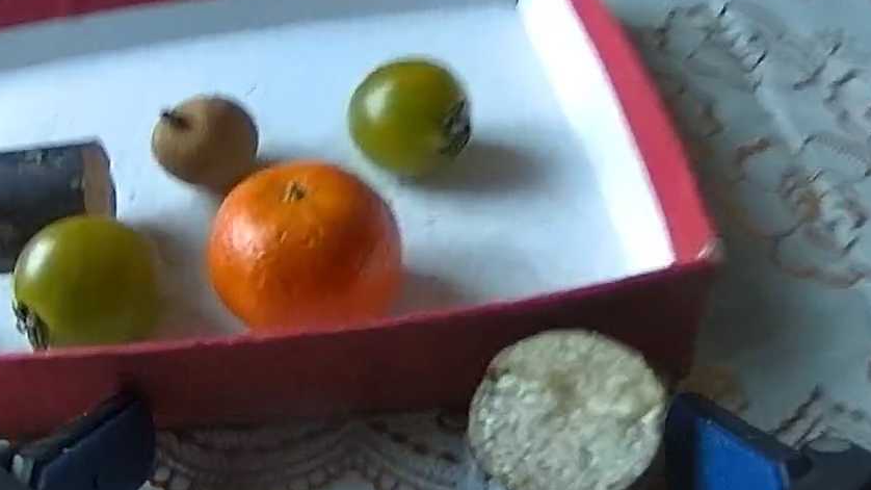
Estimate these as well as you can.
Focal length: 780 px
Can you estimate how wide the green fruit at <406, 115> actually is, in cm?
3.3
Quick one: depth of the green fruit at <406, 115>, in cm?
20.6
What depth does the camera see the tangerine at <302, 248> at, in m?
0.158
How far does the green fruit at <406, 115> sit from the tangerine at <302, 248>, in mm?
62
